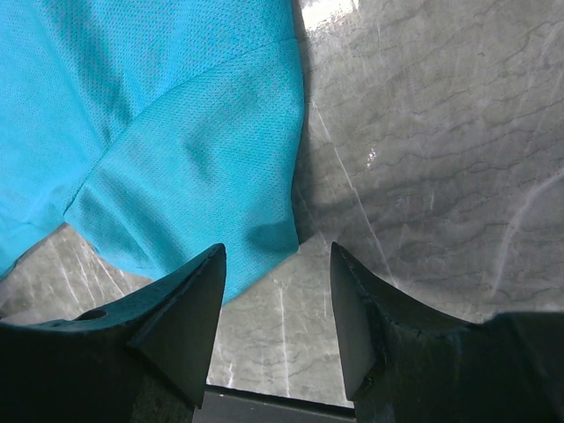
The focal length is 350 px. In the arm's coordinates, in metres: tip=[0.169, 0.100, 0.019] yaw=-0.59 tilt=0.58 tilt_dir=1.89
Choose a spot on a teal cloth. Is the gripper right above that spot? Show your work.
Teal cloth: at (152, 114)
Where the gripper would land: (285, 243)
Error right in the image ≈ -0.062 m
Error up in the image ≈ 0.053 m
Image right, in the arm's axes = (cos(yaw), sin(yaw)) = (cos(-0.59), sin(-0.59)) = (0.831, -0.556)
Image up, in the arm's axes = (-sin(yaw), cos(yaw)) = (0.556, 0.831)
Move = error right * image right + error up * image up = -0.062 * (0.831, -0.556) + 0.053 * (0.556, 0.831) = (-0.022, 0.079) m
Target = tip + move = (0.169, 0.100) + (-0.022, 0.079) = (0.147, 0.179) m
Distance to move = sqrt((-0.022)^2 + 0.079^2) = 0.082 m
Lined up (within 0.02 m)? 0.082 >= 0.02, so no
